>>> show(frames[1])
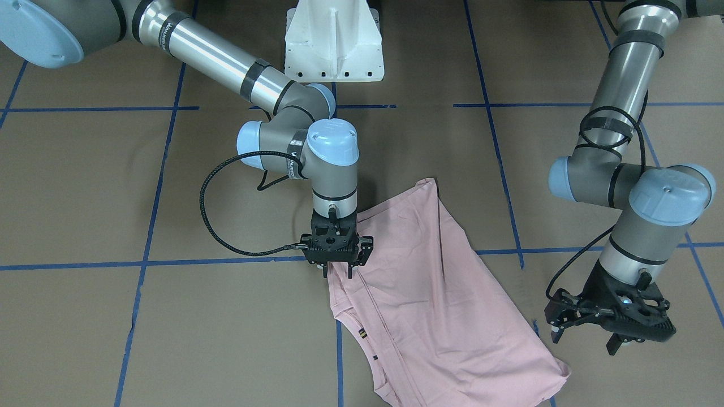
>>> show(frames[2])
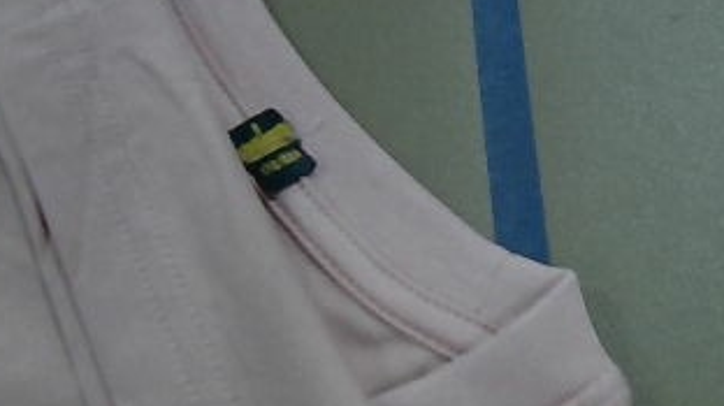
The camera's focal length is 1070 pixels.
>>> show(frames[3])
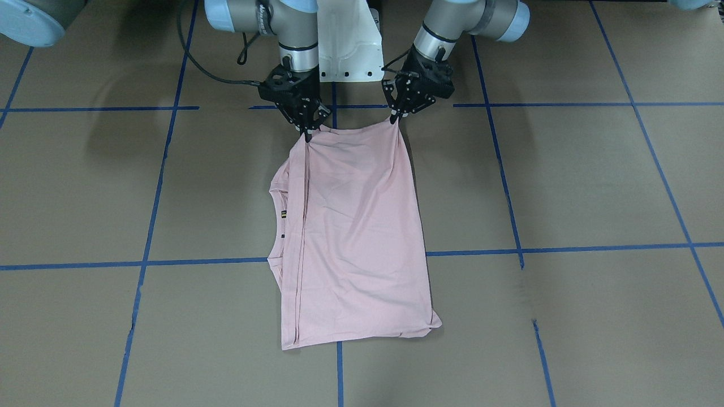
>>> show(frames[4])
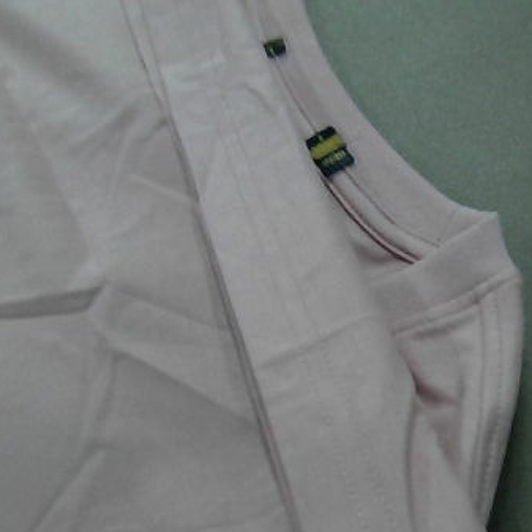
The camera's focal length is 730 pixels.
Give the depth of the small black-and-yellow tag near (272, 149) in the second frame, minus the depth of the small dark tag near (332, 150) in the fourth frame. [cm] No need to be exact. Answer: -4 cm
